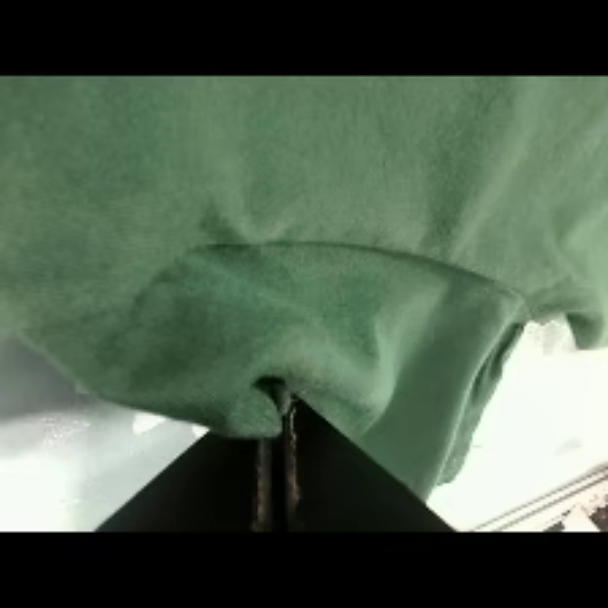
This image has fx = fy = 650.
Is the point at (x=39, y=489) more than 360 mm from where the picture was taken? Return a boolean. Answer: false
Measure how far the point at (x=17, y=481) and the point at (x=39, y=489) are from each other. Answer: 7 mm
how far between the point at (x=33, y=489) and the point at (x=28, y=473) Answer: 6 mm
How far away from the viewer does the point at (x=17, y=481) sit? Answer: 144 mm
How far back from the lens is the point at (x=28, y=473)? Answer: 144 mm
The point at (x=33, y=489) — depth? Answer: 148 mm
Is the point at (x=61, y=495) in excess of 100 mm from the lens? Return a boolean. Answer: true
